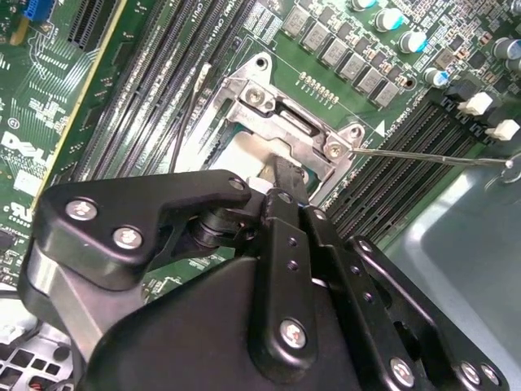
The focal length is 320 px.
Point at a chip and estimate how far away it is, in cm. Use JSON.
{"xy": [350, 71], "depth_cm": 14.0}
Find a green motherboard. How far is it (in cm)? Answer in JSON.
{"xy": [98, 75], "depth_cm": 11.8}
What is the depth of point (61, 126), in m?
0.15
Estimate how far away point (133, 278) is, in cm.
6.7
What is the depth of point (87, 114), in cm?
13.0
